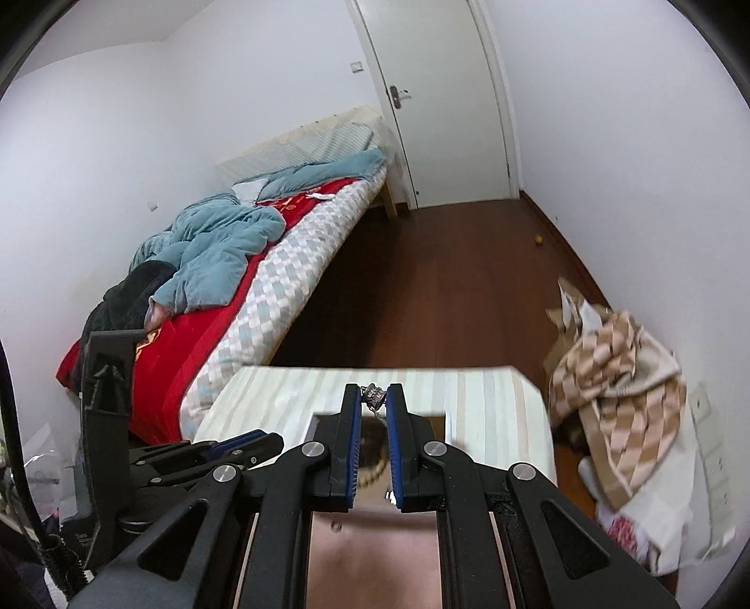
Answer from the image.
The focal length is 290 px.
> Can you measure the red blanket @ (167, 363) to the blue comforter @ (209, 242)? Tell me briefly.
0.59 meters
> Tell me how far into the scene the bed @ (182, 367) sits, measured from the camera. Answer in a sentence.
The camera is 0.54 meters from the bed @ (182, 367).
